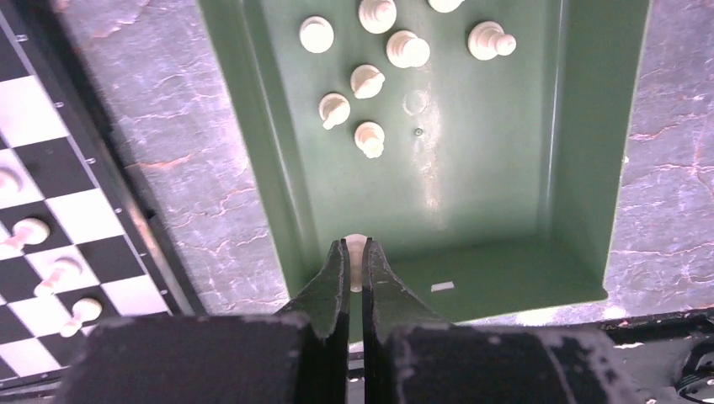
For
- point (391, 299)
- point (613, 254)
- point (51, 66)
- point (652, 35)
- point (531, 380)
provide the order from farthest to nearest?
point (613, 254), point (652, 35), point (51, 66), point (391, 299), point (531, 380)

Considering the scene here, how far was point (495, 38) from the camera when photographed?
18.3 centimetres

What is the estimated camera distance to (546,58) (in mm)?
212

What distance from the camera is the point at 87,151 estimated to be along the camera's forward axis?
0.20 m

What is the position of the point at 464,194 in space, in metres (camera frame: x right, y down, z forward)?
(0.069, -0.006, 0.247)

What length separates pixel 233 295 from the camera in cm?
27.0

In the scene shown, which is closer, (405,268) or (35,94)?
(35,94)

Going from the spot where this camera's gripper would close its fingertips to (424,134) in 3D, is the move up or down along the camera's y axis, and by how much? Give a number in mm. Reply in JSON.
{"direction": "up", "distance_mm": 61}

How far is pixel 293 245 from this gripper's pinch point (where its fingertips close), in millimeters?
92

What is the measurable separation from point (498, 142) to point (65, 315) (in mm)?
313

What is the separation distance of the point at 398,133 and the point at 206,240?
5.81 inches

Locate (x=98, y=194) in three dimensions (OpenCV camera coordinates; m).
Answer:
(-0.154, -0.005, 0.210)

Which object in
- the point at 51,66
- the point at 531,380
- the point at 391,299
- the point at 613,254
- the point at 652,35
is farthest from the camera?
the point at 613,254

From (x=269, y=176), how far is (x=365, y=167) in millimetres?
63

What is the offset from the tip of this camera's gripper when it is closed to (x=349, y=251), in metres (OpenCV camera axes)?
(-0.003, -0.002, -0.024)

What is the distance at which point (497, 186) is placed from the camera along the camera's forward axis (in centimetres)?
24.6

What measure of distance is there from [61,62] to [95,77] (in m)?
0.02

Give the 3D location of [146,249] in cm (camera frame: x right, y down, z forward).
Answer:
(-13.7, 3.0, 22.8)

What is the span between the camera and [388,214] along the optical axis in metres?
0.25

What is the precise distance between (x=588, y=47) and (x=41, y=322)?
0.38m

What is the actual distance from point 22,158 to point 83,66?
0.06m

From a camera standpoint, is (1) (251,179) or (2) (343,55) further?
(1) (251,179)

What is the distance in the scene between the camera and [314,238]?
25.1 cm

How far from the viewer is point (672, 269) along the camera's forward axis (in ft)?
0.97

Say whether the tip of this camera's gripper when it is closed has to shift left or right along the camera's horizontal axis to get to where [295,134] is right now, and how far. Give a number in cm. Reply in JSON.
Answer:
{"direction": "left", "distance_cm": 3.9}

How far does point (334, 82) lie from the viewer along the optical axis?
208 millimetres

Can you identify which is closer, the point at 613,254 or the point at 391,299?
the point at 391,299
